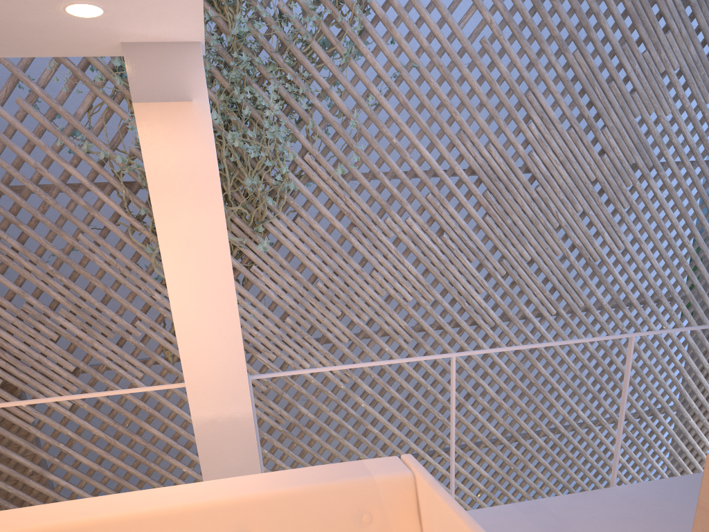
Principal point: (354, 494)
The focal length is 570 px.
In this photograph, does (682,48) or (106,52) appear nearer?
(106,52)

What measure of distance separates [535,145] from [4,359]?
113 inches

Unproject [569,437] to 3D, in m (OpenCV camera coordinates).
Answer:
(1.43, -0.38, 3.80)

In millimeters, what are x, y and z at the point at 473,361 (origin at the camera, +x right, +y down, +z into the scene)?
(977, -1096, 4689)

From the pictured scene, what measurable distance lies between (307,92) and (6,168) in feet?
4.35

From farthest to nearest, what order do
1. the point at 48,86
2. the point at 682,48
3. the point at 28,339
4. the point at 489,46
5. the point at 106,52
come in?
the point at 48,86, the point at 682,48, the point at 489,46, the point at 28,339, the point at 106,52

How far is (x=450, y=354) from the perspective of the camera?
158 centimetres

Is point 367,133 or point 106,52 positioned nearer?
point 106,52

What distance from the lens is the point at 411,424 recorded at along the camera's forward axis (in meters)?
3.38

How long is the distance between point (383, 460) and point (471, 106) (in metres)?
2.49

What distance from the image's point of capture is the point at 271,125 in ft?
8.68

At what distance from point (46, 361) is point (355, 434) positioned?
5.22 feet

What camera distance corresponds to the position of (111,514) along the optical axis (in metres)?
1.07

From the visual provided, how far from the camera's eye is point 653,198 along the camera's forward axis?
3.42 meters

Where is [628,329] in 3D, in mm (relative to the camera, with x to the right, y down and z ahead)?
(1783, -1079, 3709)

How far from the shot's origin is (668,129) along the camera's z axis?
3221 millimetres

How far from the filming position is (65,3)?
908 mm

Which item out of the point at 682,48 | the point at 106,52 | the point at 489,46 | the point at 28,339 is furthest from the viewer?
the point at 682,48

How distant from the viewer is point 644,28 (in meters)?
2.97

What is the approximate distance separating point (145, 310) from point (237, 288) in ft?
1.48

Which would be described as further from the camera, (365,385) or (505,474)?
(505,474)

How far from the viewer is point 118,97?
240 cm

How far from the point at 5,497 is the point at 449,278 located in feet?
8.47
